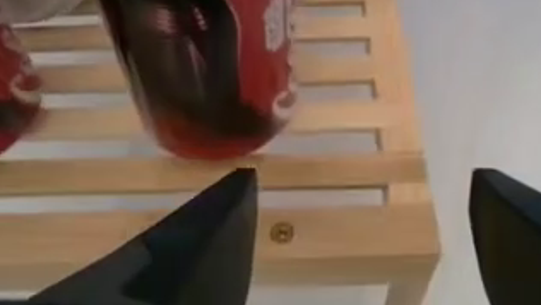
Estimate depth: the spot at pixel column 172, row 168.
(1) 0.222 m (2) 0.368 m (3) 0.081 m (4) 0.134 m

1

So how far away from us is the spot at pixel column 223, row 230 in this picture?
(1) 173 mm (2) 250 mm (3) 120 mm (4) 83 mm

4

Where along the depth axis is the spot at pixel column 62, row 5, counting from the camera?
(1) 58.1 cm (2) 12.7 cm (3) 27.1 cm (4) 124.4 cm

3

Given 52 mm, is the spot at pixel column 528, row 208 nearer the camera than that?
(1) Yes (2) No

2

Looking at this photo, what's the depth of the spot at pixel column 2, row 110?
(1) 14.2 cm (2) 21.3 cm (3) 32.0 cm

2

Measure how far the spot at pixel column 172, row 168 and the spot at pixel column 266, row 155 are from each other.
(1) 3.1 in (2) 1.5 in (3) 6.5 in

2

